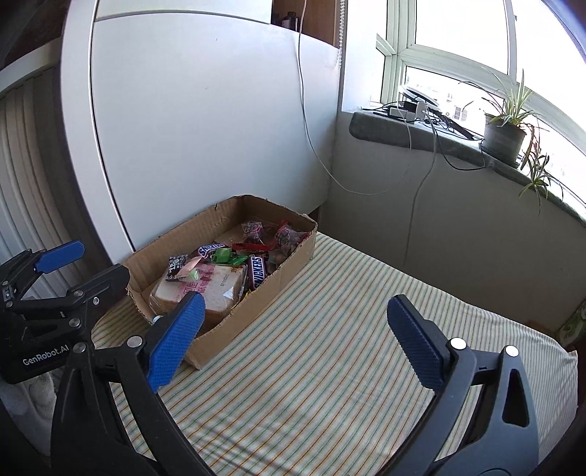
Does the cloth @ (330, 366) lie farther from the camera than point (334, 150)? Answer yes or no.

No

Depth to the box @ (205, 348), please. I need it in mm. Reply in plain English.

The box @ (205, 348) has a depth from the camera of 189mm.

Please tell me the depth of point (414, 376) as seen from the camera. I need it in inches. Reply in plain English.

The distance from the camera to point (414, 376) is 7.8in.

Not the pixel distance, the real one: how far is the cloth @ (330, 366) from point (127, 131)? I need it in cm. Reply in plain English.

Measured point to point, the cloth @ (330, 366) and point (127, 131) are 36.8cm apart.

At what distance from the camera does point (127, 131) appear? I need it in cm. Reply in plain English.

Point (127, 131) is at a depth of 20.0cm.

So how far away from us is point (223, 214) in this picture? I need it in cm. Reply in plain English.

Seen from the camera, point (223, 214) lies at a depth of 38.4cm.

